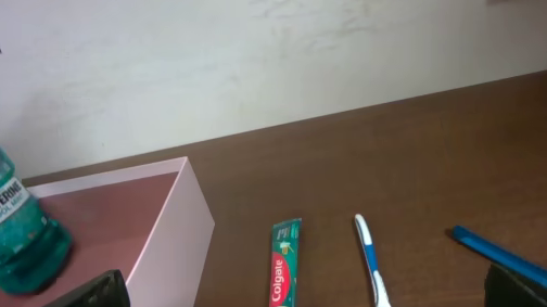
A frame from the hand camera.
Would a small move of the gripper to the camera's right take it farther from the bottle at (7, 231)?
yes
Which side of the frame should the arm head for if it wants to touch the bottle at (7, 231): right or left?
left
Would the right arm have the shorter reach to the container at (186, 231), if arms stood at the photo's left and right edges?
no
